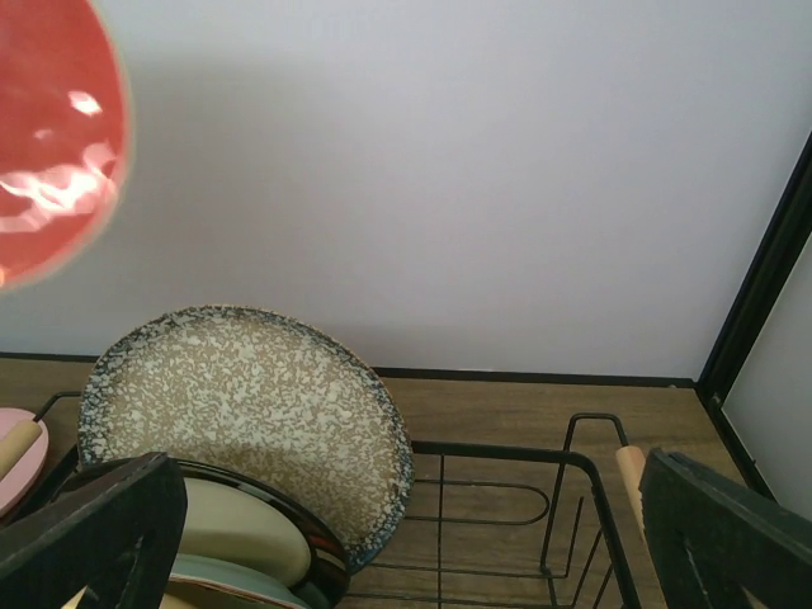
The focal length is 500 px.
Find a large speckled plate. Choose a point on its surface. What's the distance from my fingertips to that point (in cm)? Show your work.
Where the fingertips would meet: at (411, 483), depth ≈ 9.5 cm
Large speckled plate: at (244, 390), depth ≈ 38.7 cm
Ahead = object depth - fingertip depth = 38.7 - 9.5 = 29.2 cm
Right of the fingertips ≈ -12.6 cm
Down from the fingertips ≈ 3.3 cm
Distance = √(ahead² + right² + down²) = √(29.2² + (-12.6)² + 3.3²) = 32.0 cm
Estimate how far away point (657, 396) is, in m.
0.652
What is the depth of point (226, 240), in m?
0.621
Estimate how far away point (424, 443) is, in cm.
40.9
